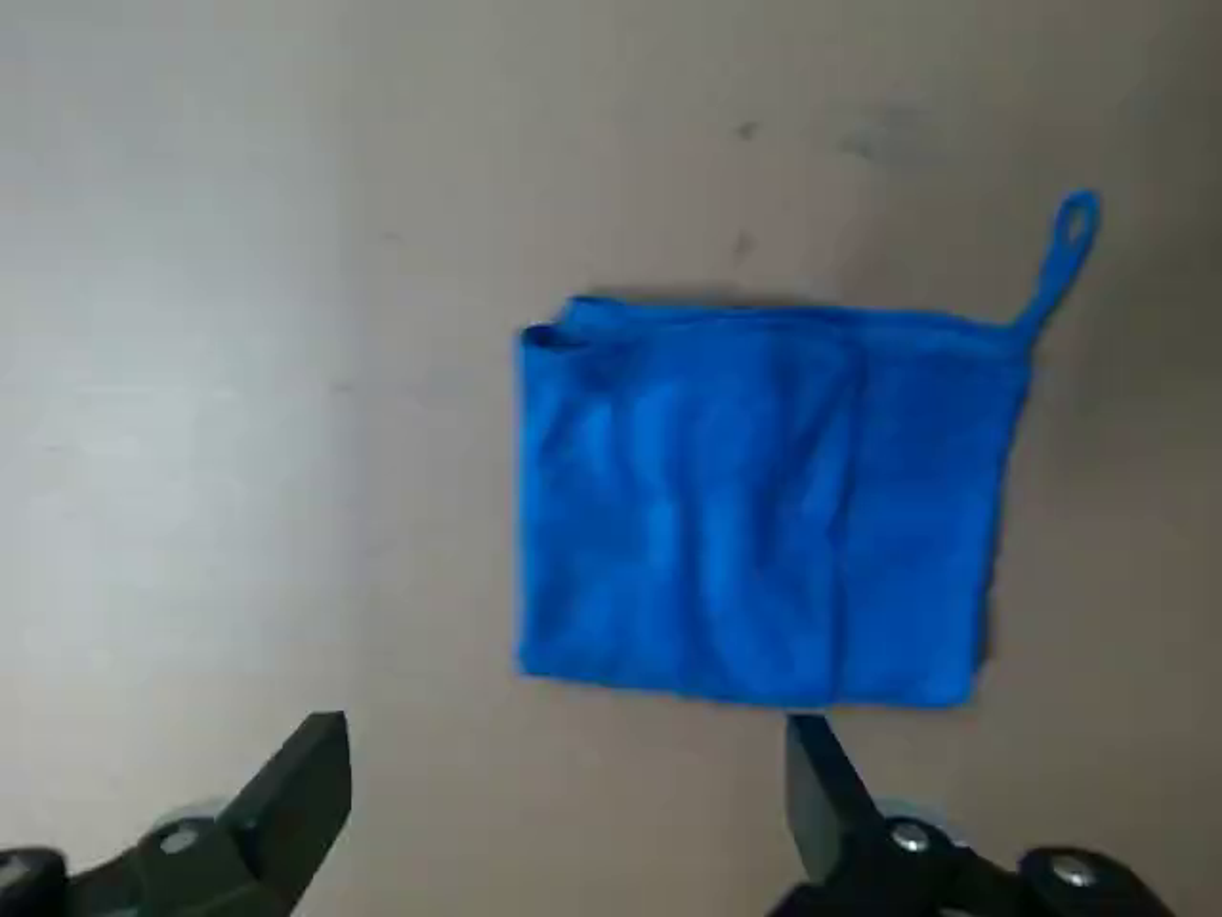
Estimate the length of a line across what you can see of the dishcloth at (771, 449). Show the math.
Real span ≈ 16.9 cm
Edge pixels: (518, 449), (1009, 449)
Span in the image = 1009 - 518 = 491 px
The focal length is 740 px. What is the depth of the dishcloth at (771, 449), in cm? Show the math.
Depth = focal length * real span / span in the image = 740 * 16.9 / 491 = 25.5 cm
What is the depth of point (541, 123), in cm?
23.3
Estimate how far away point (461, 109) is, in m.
0.234
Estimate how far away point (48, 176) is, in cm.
24.5
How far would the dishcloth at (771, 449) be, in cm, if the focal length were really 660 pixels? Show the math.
Depth = focal length * real span / span in the image = 660 * 16.9 / 491 = 22.7 cm
